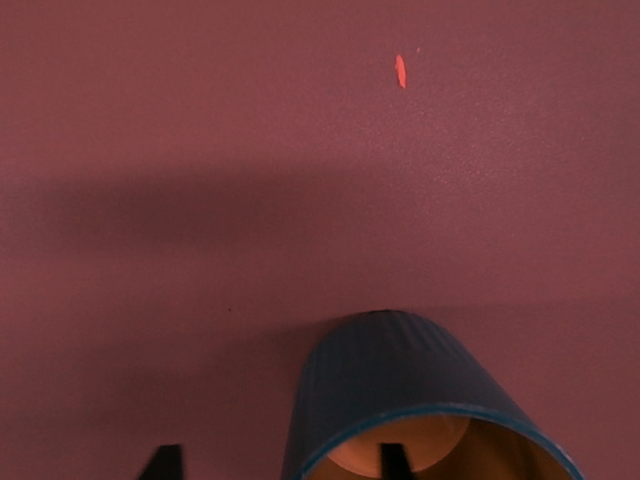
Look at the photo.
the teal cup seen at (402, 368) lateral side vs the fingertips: Right
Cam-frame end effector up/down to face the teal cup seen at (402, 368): Up
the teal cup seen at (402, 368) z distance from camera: 14.7 centimeters
